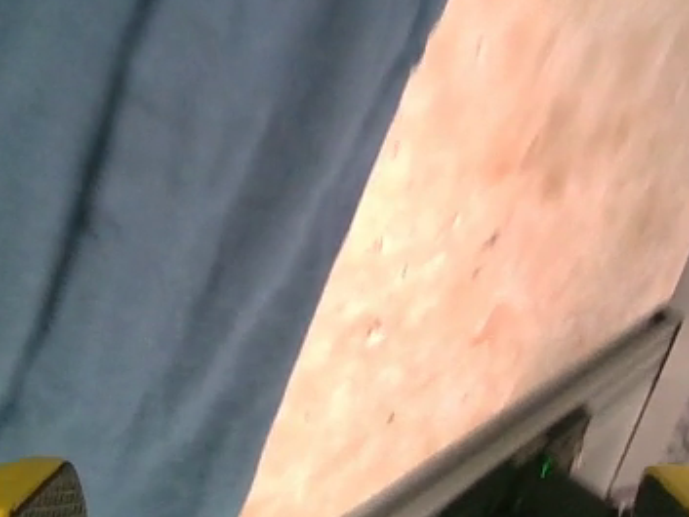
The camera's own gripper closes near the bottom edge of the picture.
Give me the fingertip distance to the blue cloth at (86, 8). (Unit: cm)
11.5 centimetres
